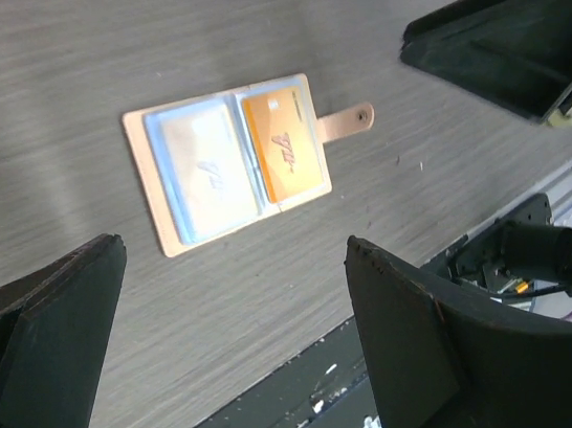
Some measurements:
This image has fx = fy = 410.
Is the yellow-orange card at (284, 145) located at the right of the gripper, in this picture?
yes
would 40 cm of forward travel leave the gripper short of the yellow-orange card at (284, 145)
no
